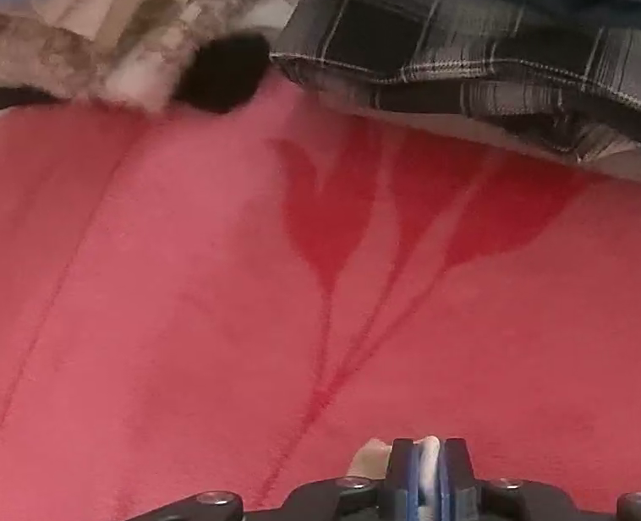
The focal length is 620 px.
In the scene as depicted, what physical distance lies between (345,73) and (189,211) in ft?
0.332

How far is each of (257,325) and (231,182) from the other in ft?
0.241

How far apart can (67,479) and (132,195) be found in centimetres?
13.4

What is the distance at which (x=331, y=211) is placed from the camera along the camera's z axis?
259 millimetres

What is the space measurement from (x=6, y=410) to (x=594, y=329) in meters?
0.252

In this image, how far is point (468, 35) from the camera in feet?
0.643

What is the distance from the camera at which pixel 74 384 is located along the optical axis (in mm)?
255

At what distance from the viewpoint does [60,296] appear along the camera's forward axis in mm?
281

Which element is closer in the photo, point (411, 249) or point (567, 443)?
point (567, 443)

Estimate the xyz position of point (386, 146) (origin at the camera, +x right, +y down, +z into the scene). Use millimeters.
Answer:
(27, -49, 267)

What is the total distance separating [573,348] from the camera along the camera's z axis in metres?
0.203

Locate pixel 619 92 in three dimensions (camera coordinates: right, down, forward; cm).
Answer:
(9.0, -5.3, 17.4)

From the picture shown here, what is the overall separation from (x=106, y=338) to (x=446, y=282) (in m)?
0.146

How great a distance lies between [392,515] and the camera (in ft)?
0.298

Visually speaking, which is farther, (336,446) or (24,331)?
(24,331)

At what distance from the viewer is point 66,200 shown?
0.311 meters

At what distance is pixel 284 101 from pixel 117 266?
11.0cm

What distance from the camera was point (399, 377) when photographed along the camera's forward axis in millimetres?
217

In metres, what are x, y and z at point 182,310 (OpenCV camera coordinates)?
(-0.058, 0.020, 0.257)

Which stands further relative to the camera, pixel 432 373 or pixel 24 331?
pixel 24 331

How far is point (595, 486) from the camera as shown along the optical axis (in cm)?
17.9
